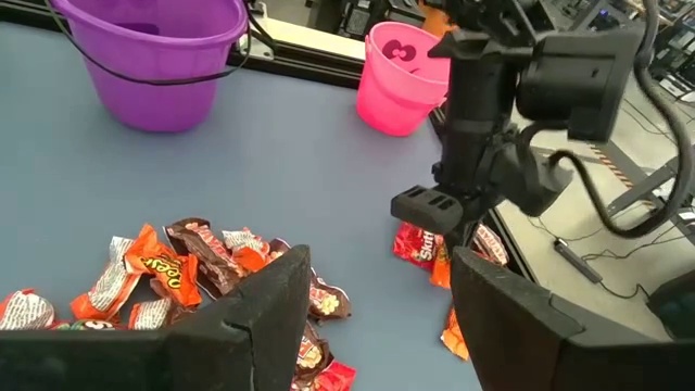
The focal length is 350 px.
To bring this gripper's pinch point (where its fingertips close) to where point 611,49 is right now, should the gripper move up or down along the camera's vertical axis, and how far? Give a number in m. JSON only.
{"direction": "up", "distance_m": 0.119}

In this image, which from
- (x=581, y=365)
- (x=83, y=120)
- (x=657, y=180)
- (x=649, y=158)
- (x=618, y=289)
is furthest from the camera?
(x=649, y=158)

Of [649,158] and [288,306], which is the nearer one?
[288,306]

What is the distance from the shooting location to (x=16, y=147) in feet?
1.05

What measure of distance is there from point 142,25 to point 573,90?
433mm

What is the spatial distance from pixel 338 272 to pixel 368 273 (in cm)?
3.5

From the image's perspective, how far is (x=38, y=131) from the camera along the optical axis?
338 mm

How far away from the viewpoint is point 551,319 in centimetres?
6.3

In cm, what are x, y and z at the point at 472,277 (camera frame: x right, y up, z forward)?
(3.1, -2.0, 8.8)

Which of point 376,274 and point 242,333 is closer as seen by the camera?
point 242,333

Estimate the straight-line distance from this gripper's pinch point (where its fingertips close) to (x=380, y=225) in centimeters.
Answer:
31.5

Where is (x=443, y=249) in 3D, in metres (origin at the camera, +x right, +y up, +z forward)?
(0.111, -0.061, 0.416)

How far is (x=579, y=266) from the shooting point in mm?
1875

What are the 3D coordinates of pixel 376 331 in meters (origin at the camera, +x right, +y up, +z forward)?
(0.025, -0.127, 0.333)

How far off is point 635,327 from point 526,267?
186.4 cm

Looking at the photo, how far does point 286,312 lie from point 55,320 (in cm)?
26.8

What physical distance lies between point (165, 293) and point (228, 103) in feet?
0.92

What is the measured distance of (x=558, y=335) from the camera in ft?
0.19

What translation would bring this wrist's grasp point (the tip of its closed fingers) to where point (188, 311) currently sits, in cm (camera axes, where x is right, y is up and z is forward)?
(-13.2, -6.7, 15.3)

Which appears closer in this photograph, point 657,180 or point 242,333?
point 242,333

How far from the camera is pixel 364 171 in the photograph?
475 millimetres

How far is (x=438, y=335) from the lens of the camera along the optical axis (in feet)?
1.17

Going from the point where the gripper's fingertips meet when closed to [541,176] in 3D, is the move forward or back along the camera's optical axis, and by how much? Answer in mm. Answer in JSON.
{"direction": "forward", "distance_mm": 179}

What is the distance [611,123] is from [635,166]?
12.170 ft

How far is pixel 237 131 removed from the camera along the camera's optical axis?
0.44 meters

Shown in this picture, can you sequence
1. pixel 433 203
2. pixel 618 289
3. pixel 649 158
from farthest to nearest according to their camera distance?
1. pixel 649 158
2. pixel 618 289
3. pixel 433 203

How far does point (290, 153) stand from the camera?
1.460ft
